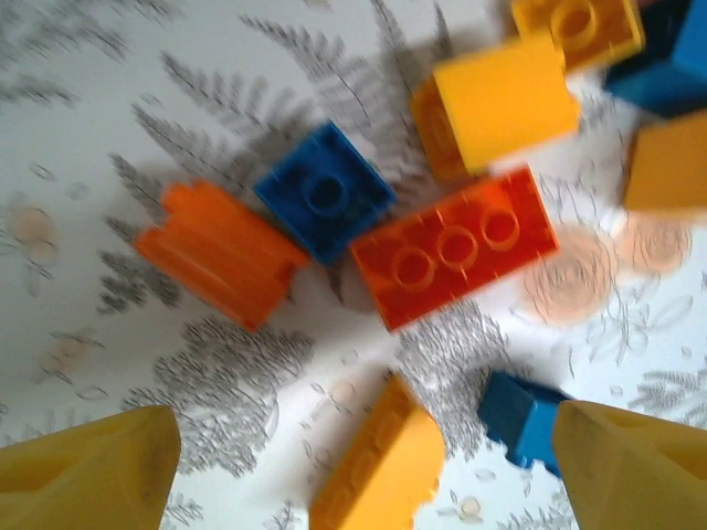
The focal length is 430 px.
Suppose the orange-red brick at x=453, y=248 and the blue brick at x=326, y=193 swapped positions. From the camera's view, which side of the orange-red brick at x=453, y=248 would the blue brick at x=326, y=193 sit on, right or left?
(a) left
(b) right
(b)
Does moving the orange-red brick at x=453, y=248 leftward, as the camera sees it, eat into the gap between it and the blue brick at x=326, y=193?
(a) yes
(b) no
(a)
